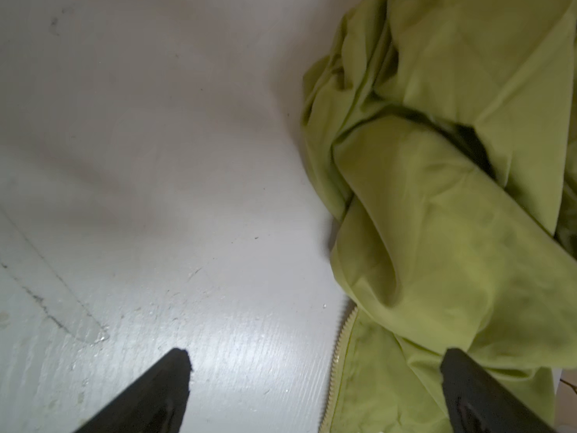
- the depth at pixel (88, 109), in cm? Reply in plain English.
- 13.1 cm or so.
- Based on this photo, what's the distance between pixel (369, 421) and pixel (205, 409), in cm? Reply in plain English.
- Just about 15.2 cm.
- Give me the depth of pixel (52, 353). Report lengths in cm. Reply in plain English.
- Maybe 13.7 cm.
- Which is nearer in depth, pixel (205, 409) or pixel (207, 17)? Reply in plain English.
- Closer: pixel (207, 17)
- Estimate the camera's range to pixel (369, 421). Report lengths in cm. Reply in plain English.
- Estimated at 23.0 cm.
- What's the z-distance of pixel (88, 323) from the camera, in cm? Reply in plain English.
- Looks like 14.2 cm.
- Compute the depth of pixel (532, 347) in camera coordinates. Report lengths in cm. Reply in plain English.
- 14.4 cm.
